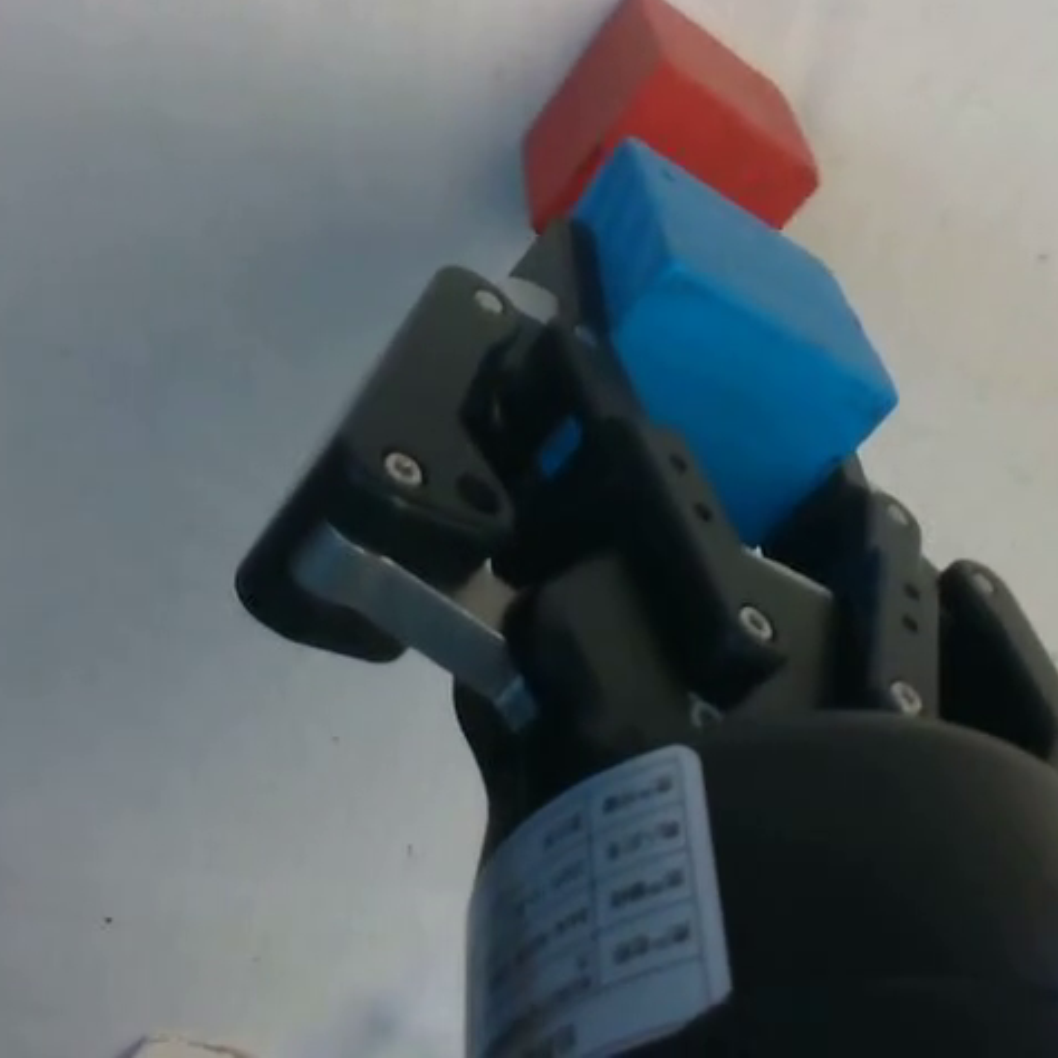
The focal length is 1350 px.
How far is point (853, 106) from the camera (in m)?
0.354
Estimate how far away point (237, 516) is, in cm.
43.2
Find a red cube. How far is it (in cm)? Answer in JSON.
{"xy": [672, 117], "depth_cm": 30.1}
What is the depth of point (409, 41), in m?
0.340
